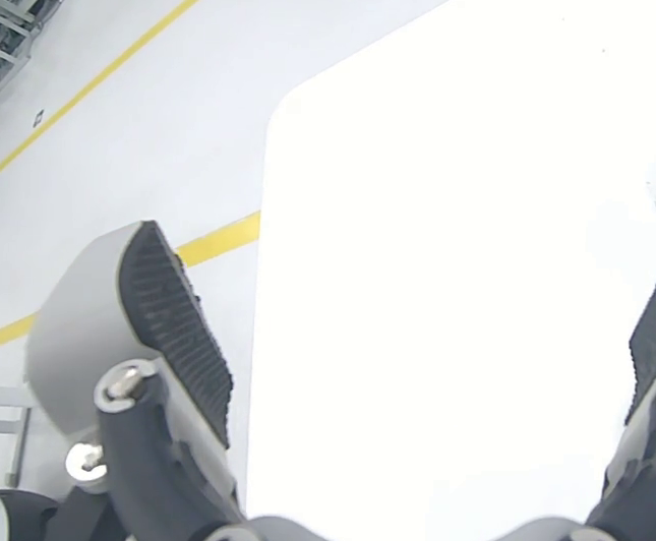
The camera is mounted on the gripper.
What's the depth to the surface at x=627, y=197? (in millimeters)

305 mm.

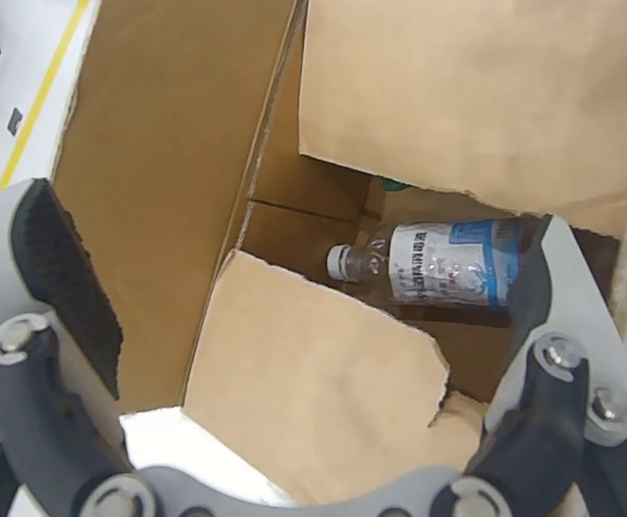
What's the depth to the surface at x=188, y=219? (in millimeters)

295 mm.

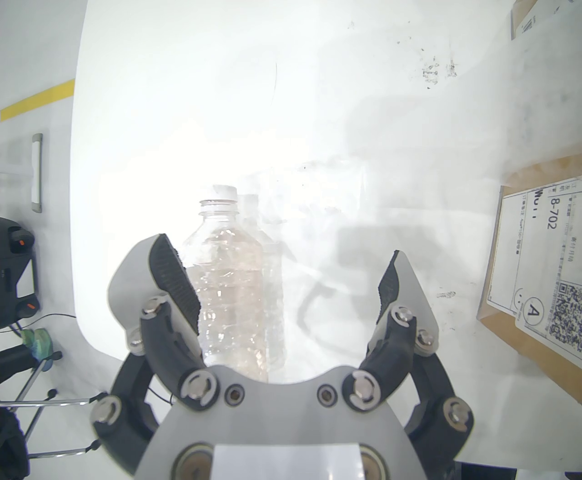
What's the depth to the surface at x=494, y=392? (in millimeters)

158 mm.

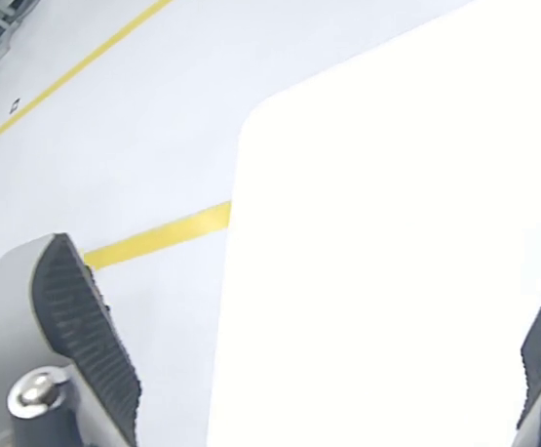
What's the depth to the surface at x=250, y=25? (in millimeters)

1927 mm.

